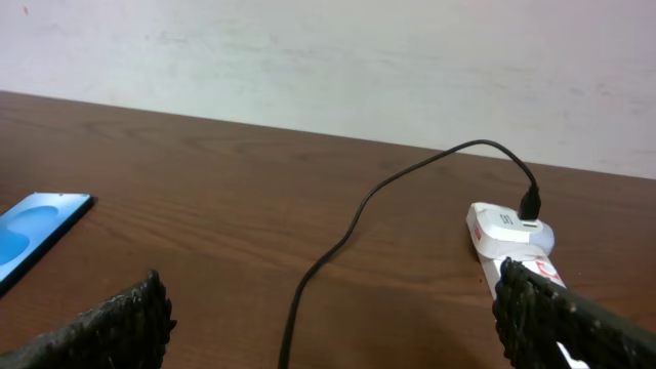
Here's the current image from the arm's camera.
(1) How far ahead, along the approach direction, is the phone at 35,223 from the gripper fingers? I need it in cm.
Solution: 22.5 centimetres.
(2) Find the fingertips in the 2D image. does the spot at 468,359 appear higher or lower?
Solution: Lower.
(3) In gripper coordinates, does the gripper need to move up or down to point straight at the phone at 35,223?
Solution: Down.
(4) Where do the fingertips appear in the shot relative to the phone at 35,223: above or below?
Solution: Below.
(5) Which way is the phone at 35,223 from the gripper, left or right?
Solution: Left.
